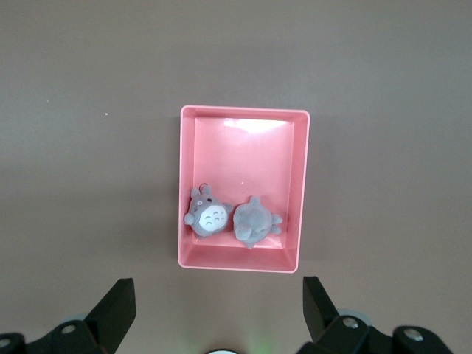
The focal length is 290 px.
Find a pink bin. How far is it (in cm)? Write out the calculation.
Location: (244, 261)
Endpoints: (238, 270), (245, 108)
Size in pixels = √((245 - 238)² + (270 - 108)²) = 162 px
True size ≈ 32.6 cm
Distance = focal length · true size / size in pixels = 290 · 32.6 / 162 = 58.4 cm
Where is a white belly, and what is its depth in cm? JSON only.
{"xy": [209, 216], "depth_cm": 59.3}
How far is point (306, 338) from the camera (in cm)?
70.9
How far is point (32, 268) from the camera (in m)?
0.697
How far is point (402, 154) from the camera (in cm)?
63.7
